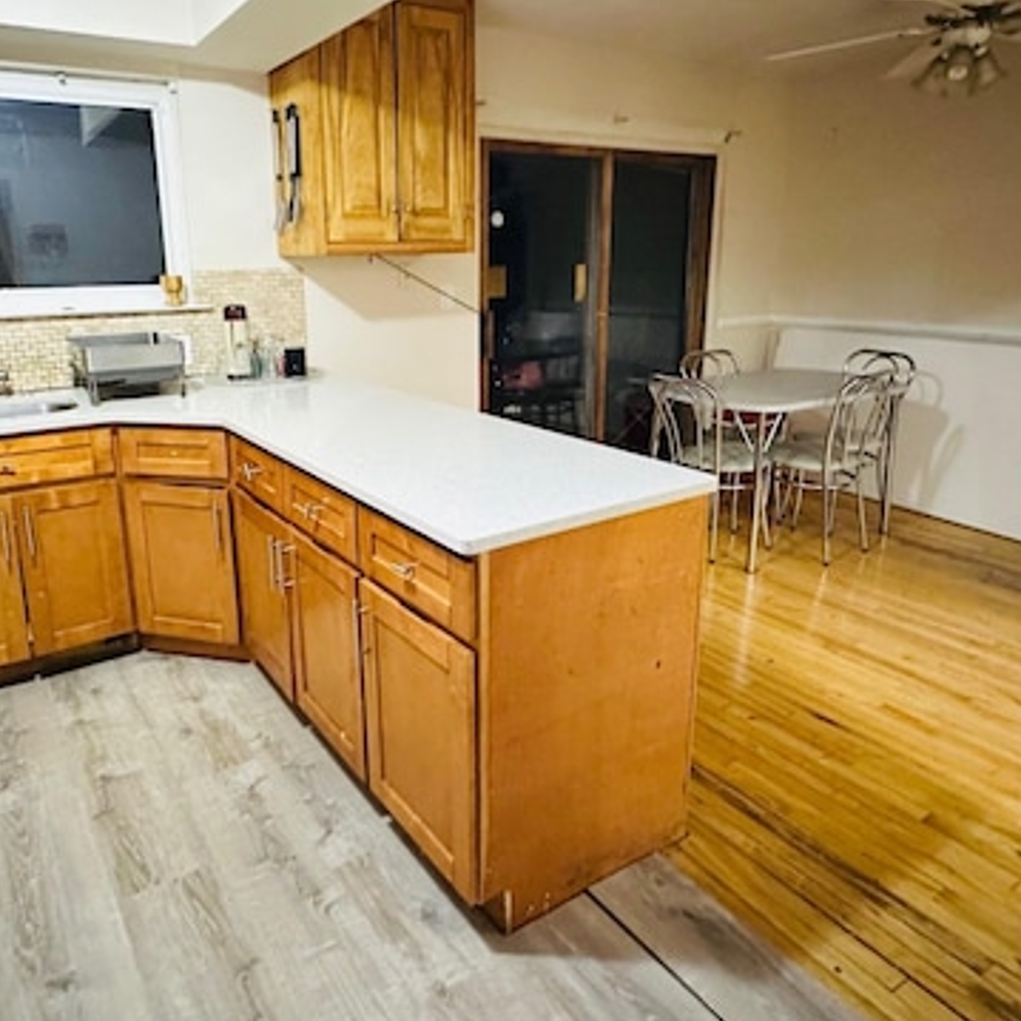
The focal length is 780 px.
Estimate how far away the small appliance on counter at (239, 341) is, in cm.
330.7
